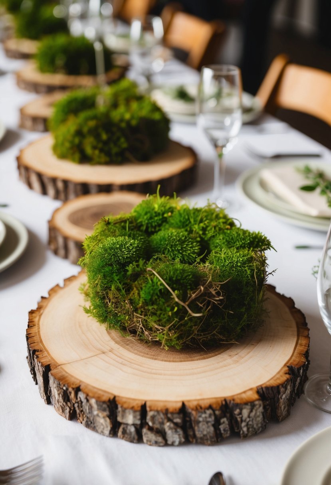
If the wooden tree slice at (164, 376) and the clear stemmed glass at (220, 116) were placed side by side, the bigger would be the wooden tree slice.
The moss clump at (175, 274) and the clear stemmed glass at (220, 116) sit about 47 centimeters from each other.
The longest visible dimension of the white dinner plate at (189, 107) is 23 centimeters.
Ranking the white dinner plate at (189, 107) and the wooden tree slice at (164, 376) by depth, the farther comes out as the white dinner plate.
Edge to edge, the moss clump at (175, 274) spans 21 centimeters.
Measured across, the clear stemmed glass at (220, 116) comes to 7 centimeters.
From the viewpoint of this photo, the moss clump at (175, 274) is 90 centimeters away.
